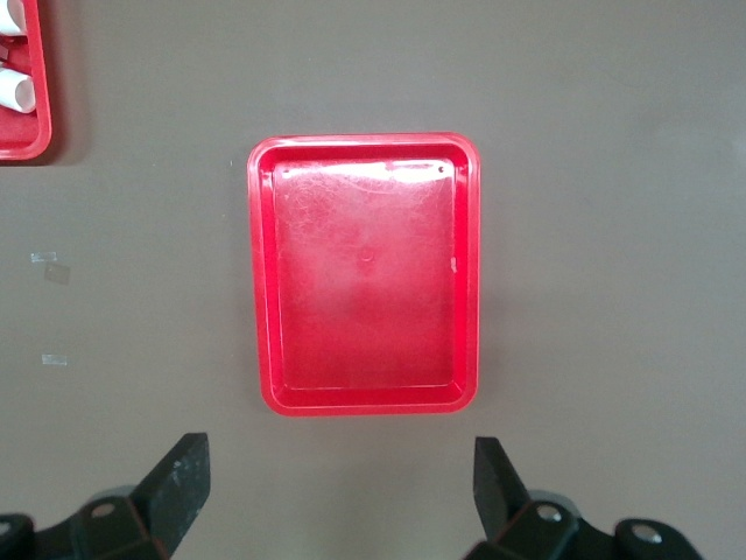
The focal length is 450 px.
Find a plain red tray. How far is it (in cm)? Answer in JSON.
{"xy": [366, 221], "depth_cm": 54.8}
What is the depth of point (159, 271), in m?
0.558
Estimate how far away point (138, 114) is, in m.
0.530
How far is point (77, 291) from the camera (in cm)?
56.1
